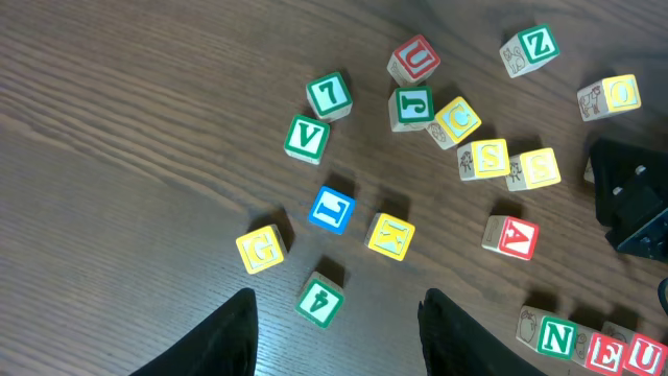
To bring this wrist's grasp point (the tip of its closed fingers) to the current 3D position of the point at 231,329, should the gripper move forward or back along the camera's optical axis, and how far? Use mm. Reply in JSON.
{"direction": "back", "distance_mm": 22}

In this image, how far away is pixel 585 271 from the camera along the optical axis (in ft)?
0.997

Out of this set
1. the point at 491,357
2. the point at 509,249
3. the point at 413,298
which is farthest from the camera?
the point at 413,298

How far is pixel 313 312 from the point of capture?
0.860ft

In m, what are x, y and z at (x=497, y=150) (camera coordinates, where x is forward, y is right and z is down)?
(0.277, 0.132, -0.031)

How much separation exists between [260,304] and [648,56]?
42.9cm

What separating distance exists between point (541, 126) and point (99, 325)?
0.427m

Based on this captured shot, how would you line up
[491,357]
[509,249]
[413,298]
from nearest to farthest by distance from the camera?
[491,357] → [509,249] → [413,298]

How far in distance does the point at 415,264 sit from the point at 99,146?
0.971ft

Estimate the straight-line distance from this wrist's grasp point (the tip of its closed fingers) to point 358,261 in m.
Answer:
0.204

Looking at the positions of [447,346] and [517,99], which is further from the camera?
[517,99]

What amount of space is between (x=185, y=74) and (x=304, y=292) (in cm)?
21.7

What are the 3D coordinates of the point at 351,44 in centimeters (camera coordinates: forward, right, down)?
(31.0, 1.4, -13.2)

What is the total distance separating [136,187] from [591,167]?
402mm

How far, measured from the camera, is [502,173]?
276 mm

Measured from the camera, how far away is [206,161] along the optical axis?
297 millimetres

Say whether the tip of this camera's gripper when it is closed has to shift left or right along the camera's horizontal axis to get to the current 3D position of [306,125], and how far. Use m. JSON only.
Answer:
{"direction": "left", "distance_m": 0.023}

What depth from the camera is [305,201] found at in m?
0.298

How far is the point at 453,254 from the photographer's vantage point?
30.0 centimetres

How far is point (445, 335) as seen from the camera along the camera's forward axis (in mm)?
74

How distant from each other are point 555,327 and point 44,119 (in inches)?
18.31

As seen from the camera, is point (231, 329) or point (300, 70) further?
point (300, 70)

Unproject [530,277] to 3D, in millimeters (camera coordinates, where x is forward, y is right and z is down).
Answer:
(301, 174, 80)

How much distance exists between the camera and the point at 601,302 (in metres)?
0.302

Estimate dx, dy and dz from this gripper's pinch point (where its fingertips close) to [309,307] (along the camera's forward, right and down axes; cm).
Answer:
(16.7, -2.0, 5.9)

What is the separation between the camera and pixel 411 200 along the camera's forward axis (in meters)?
0.302

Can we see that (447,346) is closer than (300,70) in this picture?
Yes
